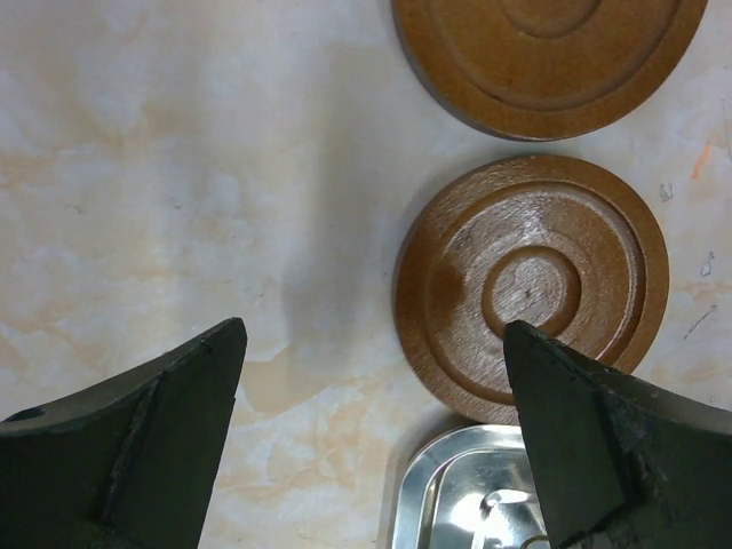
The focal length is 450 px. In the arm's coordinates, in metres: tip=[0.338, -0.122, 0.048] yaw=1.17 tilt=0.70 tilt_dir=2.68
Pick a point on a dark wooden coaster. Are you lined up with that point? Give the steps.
Dark wooden coaster: at (542, 240)
Going straight down, the gripper lands at: (371, 308)
Gap right in the image ≈ 0.065 m
Gap up in the image ≈ 0.028 m
Image right, in the arm's axes = (cos(yaw), sin(yaw)) = (cos(1.17), sin(1.17)) = (0.390, 0.921)
Image up, in the arm's axes = (-sin(yaw), cos(yaw)) = (-0.921, 0.390)
Move = gap right × image right + gap up × image up = 0.065 × (0.390, 0.921) + 0.028 × (-0.921, 0.390) = (0.000, 0.071) m
New position = tip + move = (0.338, -0.122) + (0.000, 0.071) = (0.338, -0.051) m
Length of the move = √(0.000² + 0.071²) = 0.071 m
Lined up (within 0.02 m)? 0.071 ≥ 0.02, so no
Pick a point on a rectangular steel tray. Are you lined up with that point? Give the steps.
Rectangular steel tray: at (466, 494)
Going straight down, the gripper lands at: (371, 308)
Gap right in the image ≈ 0.043 m
Gap up in the image ≈ -0.088 m
Image right, in the arm's axes = (cos(yaw), sin(yaw)) = (cos(1.17), sin(1.17)) = (0.390, 0.921)
Image up, in the arm's axes = (-sin(yaw), cos(yaw)) = (-0.921, 0.390)
Move = gap right × image right + gap up × image up = 0.043 × (0.390, 0.921) + (-0.088) × (-0.921, 0.390) = (0.098, 0.005) m
New position = tip + move = (0.338, -0.122) + (0.098, 0.005) = (0.436, -0.117) m
Length of the move = √(0.098² + 0.005²) = 0.098 m
Lined up (within 0.02 m)? 0.098 ≥ 0.02, so no
